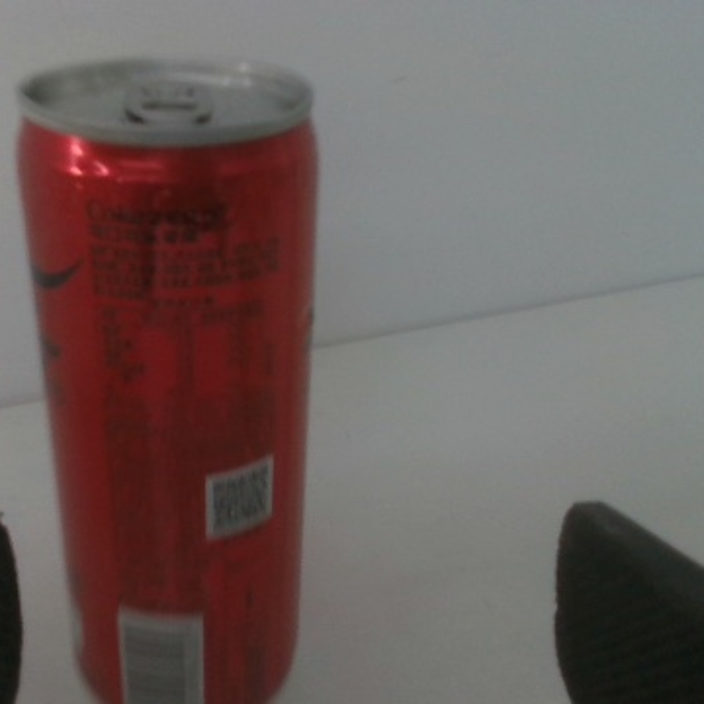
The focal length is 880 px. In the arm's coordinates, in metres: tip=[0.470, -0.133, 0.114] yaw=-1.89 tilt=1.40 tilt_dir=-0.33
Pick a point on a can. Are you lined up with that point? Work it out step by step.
Can: at (171, 372)
Spot straight below the gripper: below the picture
Offset right in the picture: about -0.020 m
Offset up in the picture: about 0.051 m
Picture right, in the arm's axes = (cos(yaw), sin(yaw)) = (cos(-1.89), sin(-1.89)) = (-0.314, -0.949)
Picture up, in the arm's axes = (-sin(yaw), cos(yaw)) = (0.949, -0.314)
Move = offset right * picture right + offset up * picture up = -0.020 * (-0.314, -0.949) + 0.051 * (0.949, -0.314) = (0.055, 0.003) m
Goal = tip + move = (0.470, -0.133) + (0.055, 0.003) = (0.525, -0.130) m
Length of the move = sqrt(0.055^2 + 0.003^2) = 0.055 m
Lined up (within 0.02 m)? 0.055 >= 0.02, so no
